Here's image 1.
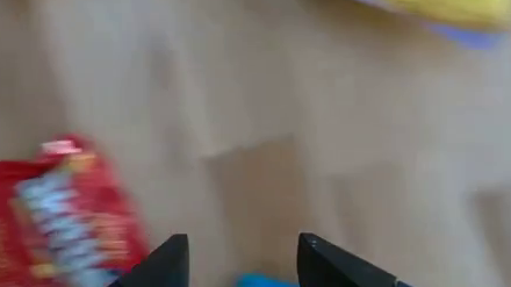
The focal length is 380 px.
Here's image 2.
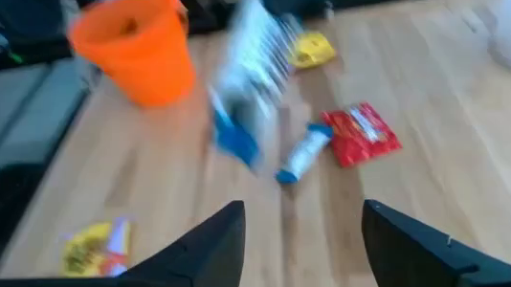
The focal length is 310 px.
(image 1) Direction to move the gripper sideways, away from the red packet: right.
